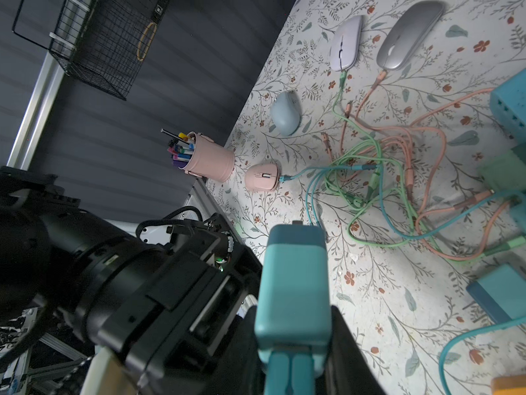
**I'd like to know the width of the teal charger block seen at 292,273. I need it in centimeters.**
2.7 centimeters

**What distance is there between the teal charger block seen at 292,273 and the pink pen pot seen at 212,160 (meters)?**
0.539 meters

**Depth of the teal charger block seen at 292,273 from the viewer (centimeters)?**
9.0 centimeters

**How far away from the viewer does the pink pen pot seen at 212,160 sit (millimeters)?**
572 millimeters

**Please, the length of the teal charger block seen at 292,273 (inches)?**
2.0 inches

